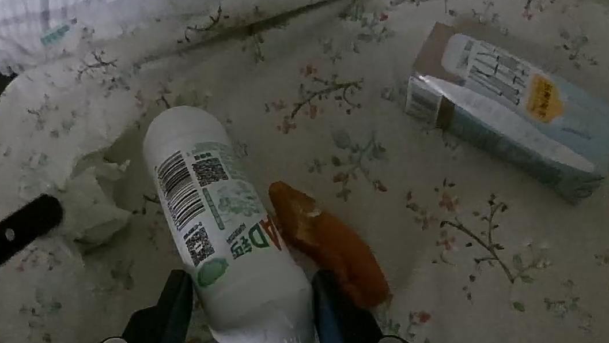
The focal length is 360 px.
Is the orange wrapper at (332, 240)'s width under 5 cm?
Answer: Yes.
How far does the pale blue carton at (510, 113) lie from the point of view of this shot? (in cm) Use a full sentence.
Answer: Relative to the camera, the pale blue carton at (510, 113) sits at a depth of 13 cm.
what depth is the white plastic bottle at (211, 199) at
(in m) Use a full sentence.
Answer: From where the picture was taken, the white plastic bottle at (211, 199) is about 0.12 m away.
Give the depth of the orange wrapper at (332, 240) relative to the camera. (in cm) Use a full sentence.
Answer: The estimated depth of the orange wrapper at (332, 240) from the camera is 15 cm.
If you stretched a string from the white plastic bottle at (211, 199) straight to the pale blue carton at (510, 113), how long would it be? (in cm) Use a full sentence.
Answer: The 3D distance between the white plastic bottle at (211, 199) and the pale blue carton at (510, 113) comes to 14 cm.
